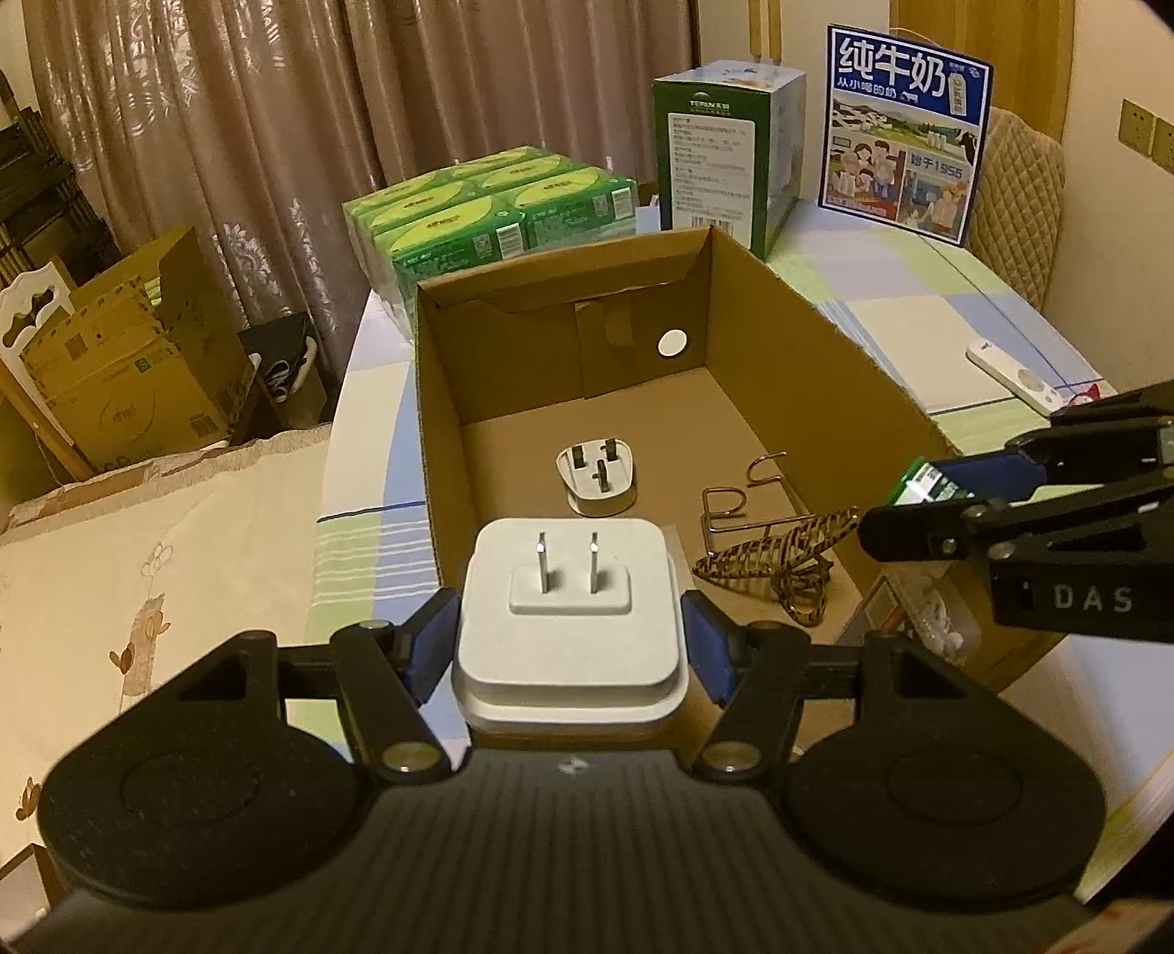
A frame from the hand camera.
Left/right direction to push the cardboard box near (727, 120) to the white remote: right.
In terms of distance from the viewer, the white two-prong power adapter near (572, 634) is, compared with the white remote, closer.
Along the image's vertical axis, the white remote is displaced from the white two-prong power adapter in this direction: up.
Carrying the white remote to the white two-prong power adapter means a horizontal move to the left in the frame.
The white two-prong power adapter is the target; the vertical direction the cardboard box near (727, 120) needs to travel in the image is down.
